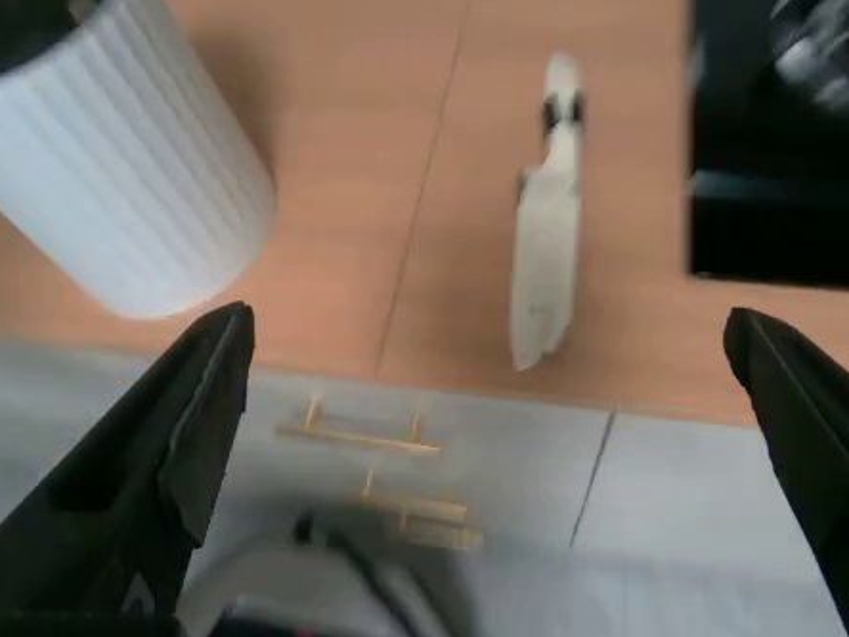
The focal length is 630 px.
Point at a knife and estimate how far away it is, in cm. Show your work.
Location: (547, 245)
Opposite edges: (517, 210), (580, 213)
Span in the image = sqrt((580 - 517)**2 + (213 - 210)**2) = 63 px
Physical span ~ 4.5 cm
Depth = focal length * physical span / span in the image = 630 * 4.5 / 63 = 45.0 cm
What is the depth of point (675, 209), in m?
0.435
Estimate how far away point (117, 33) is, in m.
0.303
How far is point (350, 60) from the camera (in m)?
0.533
